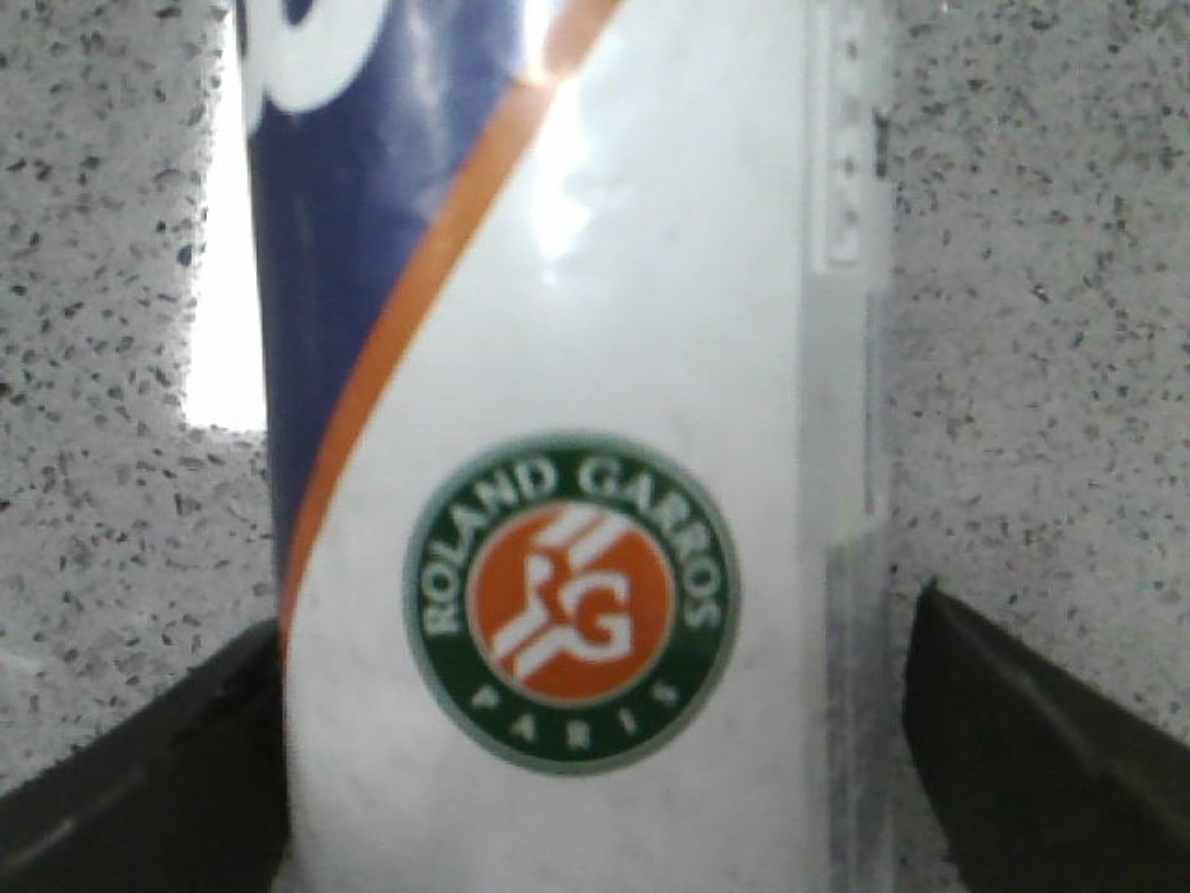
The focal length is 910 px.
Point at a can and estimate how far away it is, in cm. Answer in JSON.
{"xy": [571, 246], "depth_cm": 7.4}
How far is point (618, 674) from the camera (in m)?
0.079
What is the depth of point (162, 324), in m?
0.141
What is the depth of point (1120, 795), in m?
0.073
